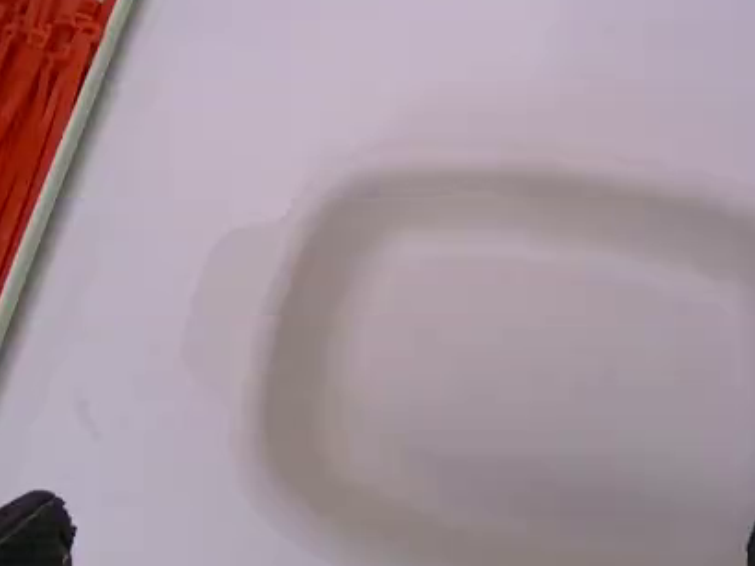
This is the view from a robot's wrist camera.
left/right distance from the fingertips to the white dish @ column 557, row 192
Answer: 0.050 metres to the right
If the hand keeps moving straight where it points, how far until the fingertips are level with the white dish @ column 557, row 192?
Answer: approximately 0.171 metres
